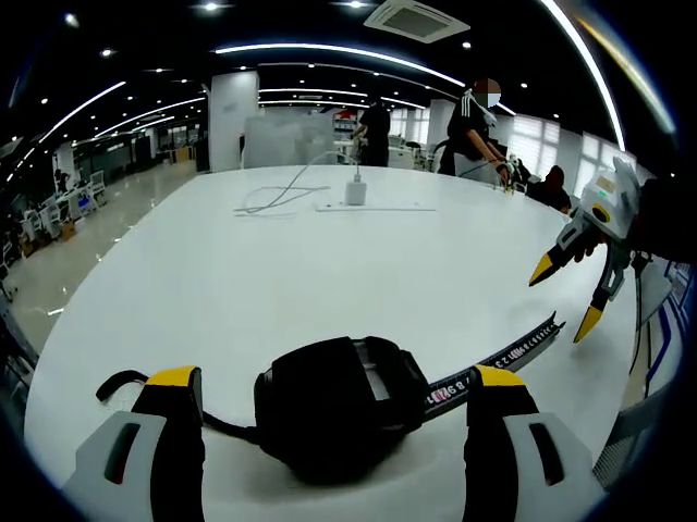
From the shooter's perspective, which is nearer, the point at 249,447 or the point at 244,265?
the point at 249,447

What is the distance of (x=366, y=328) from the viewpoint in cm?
20.5

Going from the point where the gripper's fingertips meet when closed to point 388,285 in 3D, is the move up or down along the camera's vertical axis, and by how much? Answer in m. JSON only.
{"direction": "up", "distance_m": 0.034}

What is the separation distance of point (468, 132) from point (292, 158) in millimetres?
1080

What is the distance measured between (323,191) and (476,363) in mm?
524

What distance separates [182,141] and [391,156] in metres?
4.537

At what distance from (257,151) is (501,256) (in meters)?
1.045

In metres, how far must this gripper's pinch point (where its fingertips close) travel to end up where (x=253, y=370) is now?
0.088

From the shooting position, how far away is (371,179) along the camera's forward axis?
0.760 metres

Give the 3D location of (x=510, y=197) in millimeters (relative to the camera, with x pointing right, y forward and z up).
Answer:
(907, 968, 361)

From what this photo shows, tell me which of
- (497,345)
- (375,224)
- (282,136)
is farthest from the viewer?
(282,136)

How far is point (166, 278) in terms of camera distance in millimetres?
236

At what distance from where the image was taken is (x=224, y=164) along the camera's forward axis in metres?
4.177

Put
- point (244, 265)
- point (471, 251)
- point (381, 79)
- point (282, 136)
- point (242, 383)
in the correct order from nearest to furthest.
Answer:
point (242, 383), point (244, 265), point (471, 251), point (282, 136), point (381, 79)

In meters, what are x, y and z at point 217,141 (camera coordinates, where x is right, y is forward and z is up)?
(-2.656, 3.876, 2.599)

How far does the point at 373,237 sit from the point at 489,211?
50.7 cm

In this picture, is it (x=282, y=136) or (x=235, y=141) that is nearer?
(x=282, y=136)

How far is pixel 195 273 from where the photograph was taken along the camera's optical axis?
0.252m

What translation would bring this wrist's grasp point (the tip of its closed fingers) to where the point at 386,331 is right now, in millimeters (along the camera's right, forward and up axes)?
(37, 88, -3)

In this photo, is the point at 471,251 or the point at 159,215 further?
the point at 159,215

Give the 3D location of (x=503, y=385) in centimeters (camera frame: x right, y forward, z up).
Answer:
(7.3, 7.4, -5.5)

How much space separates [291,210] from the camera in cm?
44.9

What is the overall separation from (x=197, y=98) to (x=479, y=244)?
589.3 centimetres

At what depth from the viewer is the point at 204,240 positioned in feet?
1.068

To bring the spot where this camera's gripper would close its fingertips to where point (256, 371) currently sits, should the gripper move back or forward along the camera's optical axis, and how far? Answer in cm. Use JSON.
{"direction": "forward", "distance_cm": 4.2}

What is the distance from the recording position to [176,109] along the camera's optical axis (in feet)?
10.903

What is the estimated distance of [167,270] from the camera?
252 millimetres
